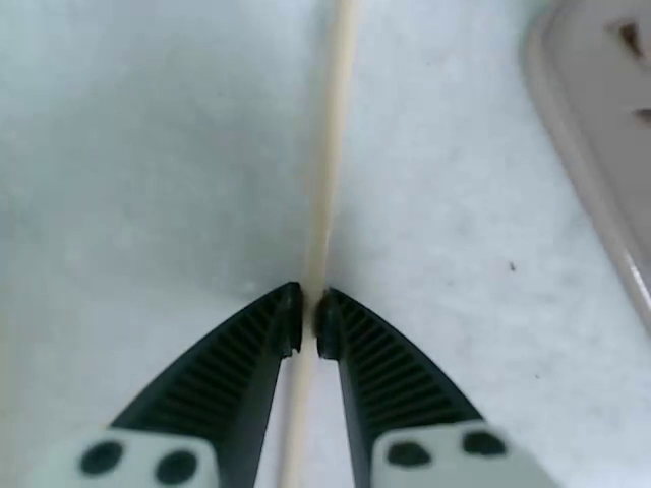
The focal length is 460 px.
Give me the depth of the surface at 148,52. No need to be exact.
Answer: 11 cm
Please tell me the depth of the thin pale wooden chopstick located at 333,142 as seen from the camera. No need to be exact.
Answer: 12 cm
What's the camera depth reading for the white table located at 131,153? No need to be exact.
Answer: 12 cm
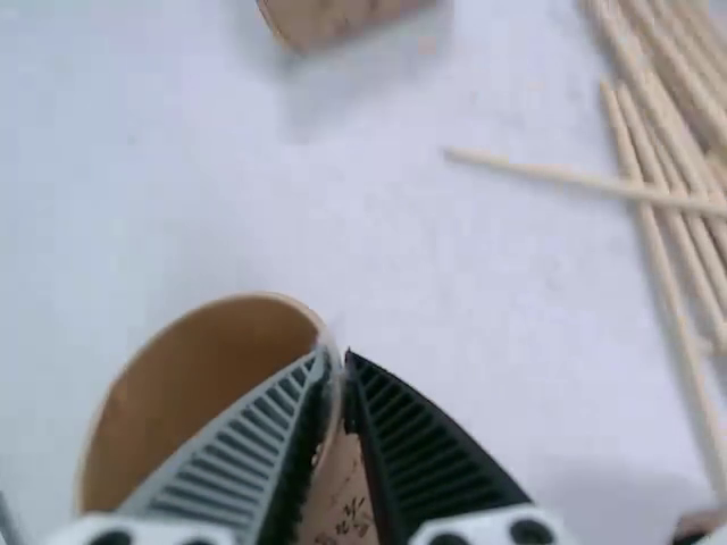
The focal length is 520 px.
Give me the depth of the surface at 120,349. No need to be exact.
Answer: 35 cm
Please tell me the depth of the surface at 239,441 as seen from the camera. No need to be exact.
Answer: 10 cm
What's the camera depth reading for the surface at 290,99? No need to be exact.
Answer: 29 cm
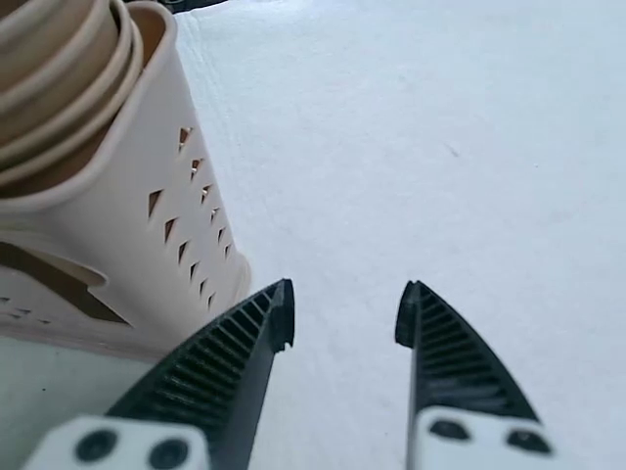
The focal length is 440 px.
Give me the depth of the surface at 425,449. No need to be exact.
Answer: 7 cm
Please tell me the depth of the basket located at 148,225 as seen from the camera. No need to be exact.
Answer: 13 cm
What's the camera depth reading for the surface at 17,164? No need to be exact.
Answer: 10 cm
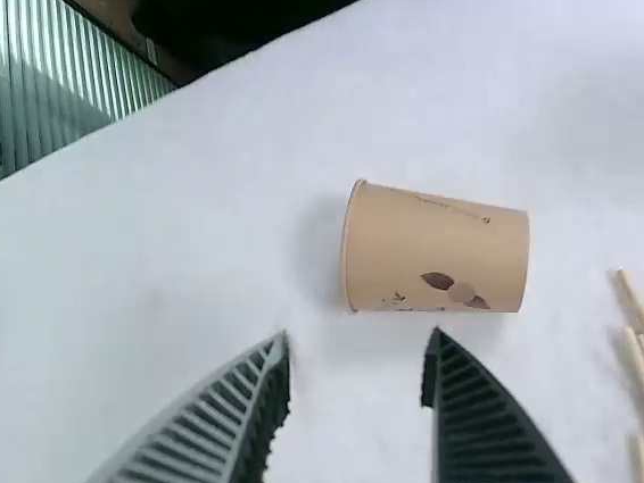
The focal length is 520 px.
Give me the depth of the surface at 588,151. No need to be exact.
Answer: 27 cm
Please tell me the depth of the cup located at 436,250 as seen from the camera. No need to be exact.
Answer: 23 cm
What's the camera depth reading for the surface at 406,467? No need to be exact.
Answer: 27 cm
